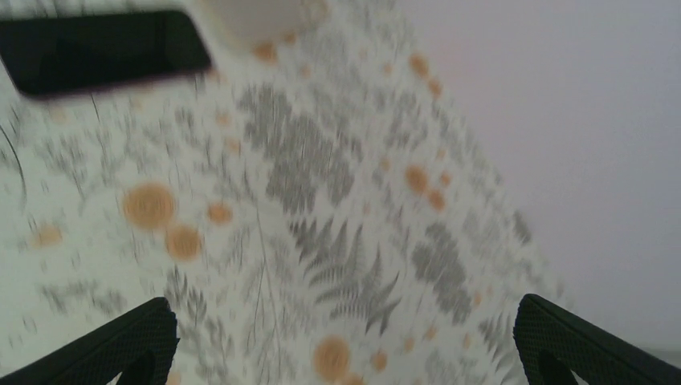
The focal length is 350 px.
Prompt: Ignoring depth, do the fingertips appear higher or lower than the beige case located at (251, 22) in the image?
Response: lower

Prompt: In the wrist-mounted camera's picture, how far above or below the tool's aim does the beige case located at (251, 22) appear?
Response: 0.082 metres up

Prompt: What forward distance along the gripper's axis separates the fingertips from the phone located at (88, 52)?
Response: 0.226 metres

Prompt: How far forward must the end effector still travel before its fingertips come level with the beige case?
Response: 0.343 metres

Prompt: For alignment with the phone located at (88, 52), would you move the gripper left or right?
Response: left

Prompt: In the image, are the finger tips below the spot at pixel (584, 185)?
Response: yes

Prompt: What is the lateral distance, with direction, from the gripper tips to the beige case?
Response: 0.110 metres to the left

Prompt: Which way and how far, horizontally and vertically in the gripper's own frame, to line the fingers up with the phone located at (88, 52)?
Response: 0.216 metres to the left and 0.058 metres up

